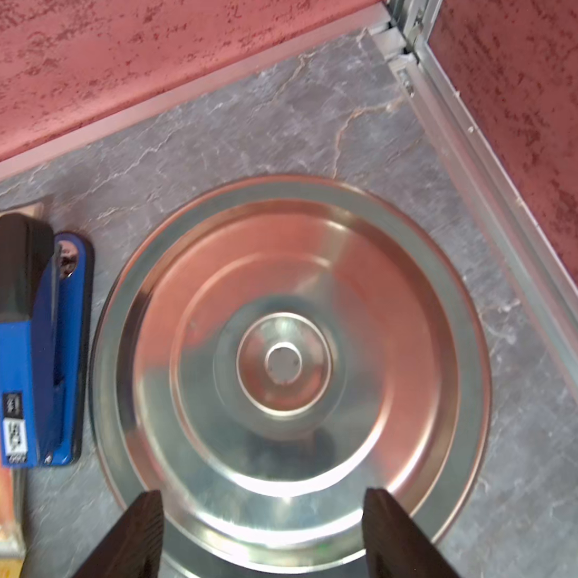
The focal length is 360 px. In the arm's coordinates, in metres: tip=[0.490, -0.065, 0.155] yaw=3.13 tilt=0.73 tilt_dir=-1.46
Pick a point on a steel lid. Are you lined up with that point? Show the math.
Steel lid: at (290, 381)
Where the gripper would land, going straight down: (283, 456)
Gap right in the picture ≈ 0.006 m
Gap up in the picture ≈ 0.042 m
Picture right, in the arm's axes = (cos(yaw), sin(yaw)) = (cos(3.13), sin(3.13)) = (-1.000, 0.012)
Picture up, in the arm's axes = (-sin(yaw), cos(yaw)) = (-0.012, -1.000)
Move = gap right × picture right + gap up × picture up = 0.006 × (-1.000, 0.012) + 0.042 × (-0.012, -1.000) = (-0.007, -0.042) m
Target = tip + move = (0.490, -0.065) + (-0.007, -0.042) = (0.483, -0.107) m
Distance to move = √((-0.007)² + (-0.042)²) = 0.043 m
Lined up (within 0.02 m)? 0.043 ≥ 0.02, so no
